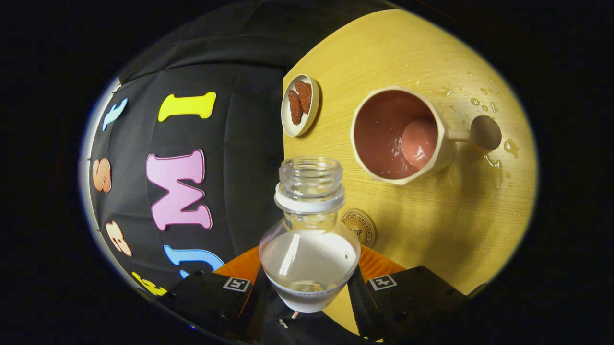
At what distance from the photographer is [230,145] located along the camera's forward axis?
0.586 m

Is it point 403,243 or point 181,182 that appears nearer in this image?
point 403,243

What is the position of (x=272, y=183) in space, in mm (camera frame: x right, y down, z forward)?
(-161, 25, 660)

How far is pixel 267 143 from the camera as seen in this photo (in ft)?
2.166

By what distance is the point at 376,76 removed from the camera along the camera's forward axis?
0.198 m

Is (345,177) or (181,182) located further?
(181,182)

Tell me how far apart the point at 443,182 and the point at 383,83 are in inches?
7.80

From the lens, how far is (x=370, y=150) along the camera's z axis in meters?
0.138

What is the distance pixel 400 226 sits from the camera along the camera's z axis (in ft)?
0.680

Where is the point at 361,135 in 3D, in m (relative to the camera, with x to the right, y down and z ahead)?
(0.048, -0.046, 0.135)

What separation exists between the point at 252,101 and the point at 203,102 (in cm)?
24.8

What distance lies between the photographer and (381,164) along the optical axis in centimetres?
13.8

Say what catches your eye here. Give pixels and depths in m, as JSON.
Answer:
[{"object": "bottle", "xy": [309, 239], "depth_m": 0.085}]

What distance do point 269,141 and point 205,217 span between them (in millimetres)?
466

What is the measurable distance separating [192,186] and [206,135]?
0.250 m

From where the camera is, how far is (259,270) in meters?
0.085

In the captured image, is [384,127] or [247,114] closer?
[384,127]

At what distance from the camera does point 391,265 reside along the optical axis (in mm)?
83
